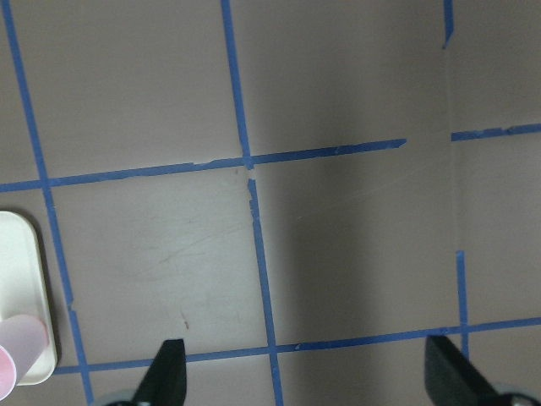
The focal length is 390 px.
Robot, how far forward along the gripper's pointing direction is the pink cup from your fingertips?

268 mm

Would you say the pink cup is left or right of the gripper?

left

